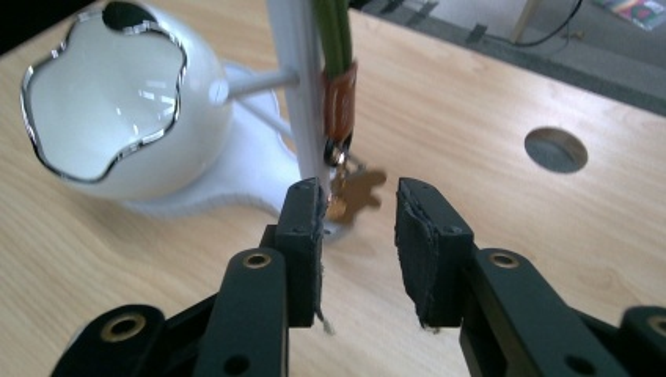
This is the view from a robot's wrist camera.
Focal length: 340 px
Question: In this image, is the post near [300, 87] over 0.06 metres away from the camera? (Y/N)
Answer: Y

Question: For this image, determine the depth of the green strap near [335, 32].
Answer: About 0.131 metres

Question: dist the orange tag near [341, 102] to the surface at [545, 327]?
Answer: About 0.124 metres

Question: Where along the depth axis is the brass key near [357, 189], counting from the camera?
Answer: About 0.226 metres

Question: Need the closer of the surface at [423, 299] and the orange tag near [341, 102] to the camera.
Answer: The surface at [423, 299]

